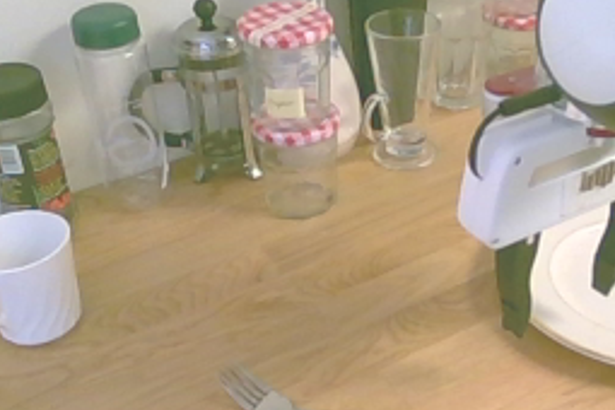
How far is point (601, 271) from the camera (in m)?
0.724
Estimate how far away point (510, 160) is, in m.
0.569
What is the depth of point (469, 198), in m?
0.595
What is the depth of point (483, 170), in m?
0.579
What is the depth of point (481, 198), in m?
0.586
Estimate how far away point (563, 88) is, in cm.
45.9
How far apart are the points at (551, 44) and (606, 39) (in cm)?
3.5
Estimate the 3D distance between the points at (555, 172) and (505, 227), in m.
0.049
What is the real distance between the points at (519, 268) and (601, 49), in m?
0.239
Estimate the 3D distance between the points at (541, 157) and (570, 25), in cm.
15.5
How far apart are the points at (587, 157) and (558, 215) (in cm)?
4.2
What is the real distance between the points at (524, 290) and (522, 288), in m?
0.004
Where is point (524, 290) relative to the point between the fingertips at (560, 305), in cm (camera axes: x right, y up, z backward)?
-3.5, 1.3, 5.6
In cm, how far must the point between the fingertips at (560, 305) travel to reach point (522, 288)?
7.1
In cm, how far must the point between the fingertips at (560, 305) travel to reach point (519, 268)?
8.6
